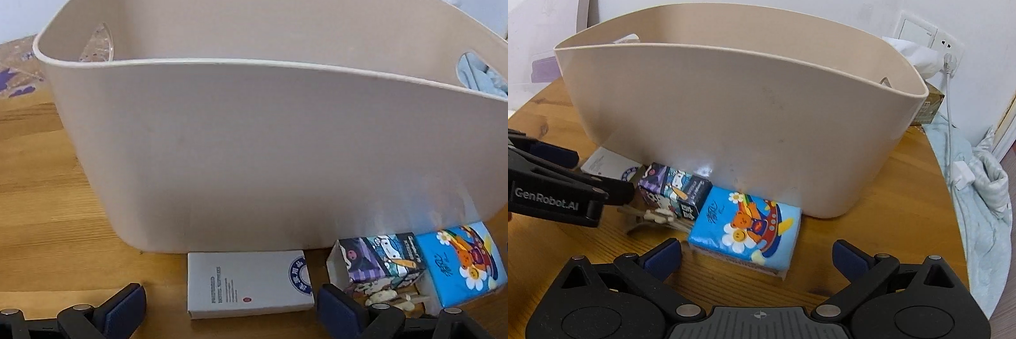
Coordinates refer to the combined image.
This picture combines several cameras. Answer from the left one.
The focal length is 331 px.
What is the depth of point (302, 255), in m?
0.165
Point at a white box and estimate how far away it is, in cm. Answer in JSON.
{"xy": [247, 285], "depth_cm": 15.4}
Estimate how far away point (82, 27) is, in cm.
14.1
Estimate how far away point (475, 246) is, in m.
0.163
